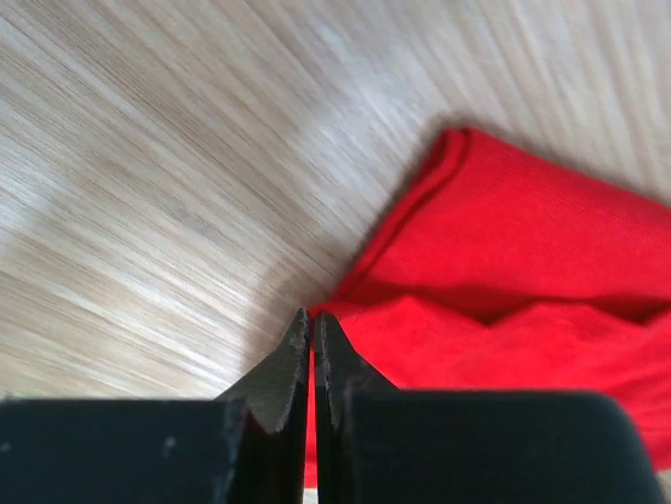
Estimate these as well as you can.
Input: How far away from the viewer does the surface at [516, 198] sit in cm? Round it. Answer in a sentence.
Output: The surface at [516, 198] lies at roughly 15 centimetres from the camera.
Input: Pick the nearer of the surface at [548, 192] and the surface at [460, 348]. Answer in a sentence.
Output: In the comparison between the surface at [548, 192] and the surface at [460, 348], the closer to the camera is the surface at [548, 192].
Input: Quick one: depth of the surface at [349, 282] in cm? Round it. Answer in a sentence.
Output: The camera is separated from the surface at [349, 282] by 17 centimetres.
